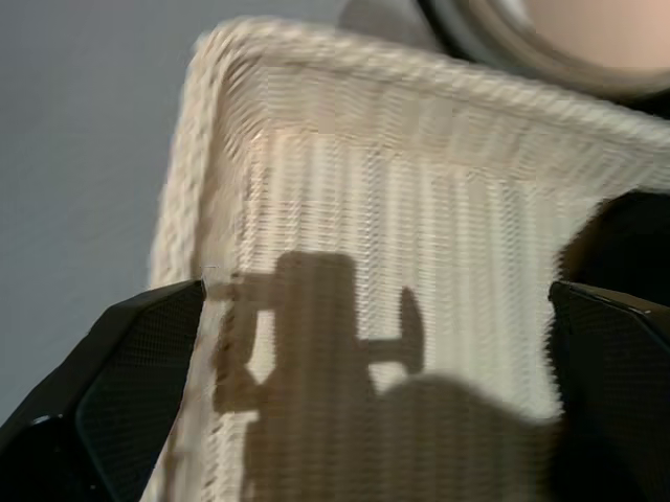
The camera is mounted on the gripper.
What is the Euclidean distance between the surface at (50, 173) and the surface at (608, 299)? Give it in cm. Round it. 72 centimeters
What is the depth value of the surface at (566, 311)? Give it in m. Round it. 0.10 meters
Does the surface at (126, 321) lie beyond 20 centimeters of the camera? nope
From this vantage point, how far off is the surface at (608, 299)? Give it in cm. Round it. 9 centimeters
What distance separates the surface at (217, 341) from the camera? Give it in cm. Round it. 22 centimeters
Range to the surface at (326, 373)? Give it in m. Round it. 0.23 meters
